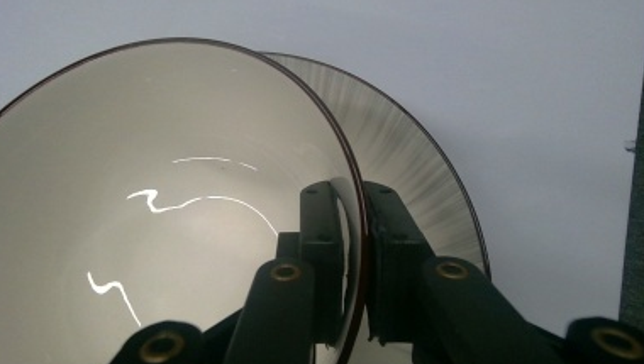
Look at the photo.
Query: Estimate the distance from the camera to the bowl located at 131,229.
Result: 0.126 meters
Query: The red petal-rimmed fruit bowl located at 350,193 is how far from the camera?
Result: red petal-rimmed fruit bowl not visible
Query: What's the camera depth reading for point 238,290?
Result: 0.134 meters
